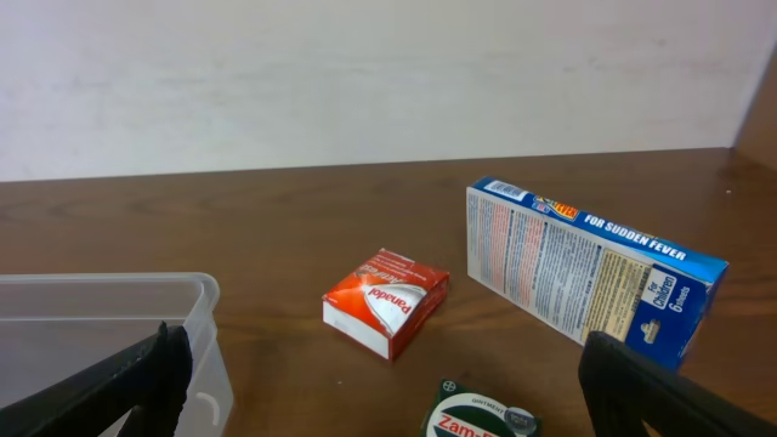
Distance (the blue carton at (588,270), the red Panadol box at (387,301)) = 14 centimeters
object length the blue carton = 17 centimeters
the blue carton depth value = 27 centimeters
